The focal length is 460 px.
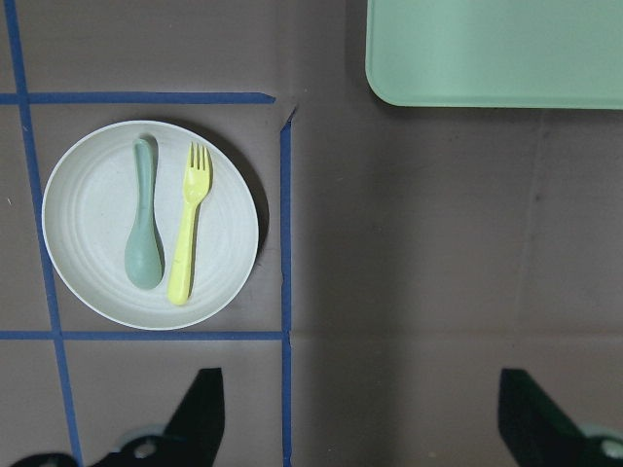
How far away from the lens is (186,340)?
1.583 ft

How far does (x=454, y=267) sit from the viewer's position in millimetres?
461

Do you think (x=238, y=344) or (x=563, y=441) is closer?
(x=563, y=441)

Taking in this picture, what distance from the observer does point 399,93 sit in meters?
0.414

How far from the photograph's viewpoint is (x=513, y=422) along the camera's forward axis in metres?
0.125

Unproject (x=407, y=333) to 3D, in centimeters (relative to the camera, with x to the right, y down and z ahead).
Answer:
(9.2, 10.6, 48.0)

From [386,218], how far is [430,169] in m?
0.062

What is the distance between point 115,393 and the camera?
49.7 cm

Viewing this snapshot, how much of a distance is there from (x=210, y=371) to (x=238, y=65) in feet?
1.117

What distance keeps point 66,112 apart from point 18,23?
8.2 cm

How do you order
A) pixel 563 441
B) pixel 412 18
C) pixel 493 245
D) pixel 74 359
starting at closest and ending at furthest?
pixel 563 441 → pixel 412 18 → pixel 493 245 → pixel 74 359

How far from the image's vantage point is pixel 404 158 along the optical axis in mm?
432

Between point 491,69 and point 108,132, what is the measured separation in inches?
13.76

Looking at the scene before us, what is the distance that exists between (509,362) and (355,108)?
1.032 ft

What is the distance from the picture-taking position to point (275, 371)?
491 millimetres

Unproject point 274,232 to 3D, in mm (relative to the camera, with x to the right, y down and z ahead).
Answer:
(-44, -1, 452)

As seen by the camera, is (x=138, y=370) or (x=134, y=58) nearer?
(x=134, y=58)

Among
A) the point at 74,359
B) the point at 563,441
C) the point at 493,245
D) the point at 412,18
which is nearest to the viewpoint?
the point at 563,441

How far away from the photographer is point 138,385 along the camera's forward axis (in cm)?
49.5

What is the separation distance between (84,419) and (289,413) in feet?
0.752

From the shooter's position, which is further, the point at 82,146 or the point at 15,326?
the point at 15,326

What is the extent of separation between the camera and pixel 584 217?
1.473 feet

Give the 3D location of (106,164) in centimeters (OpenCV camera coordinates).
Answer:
(-20.0, -6.4, 42.7)
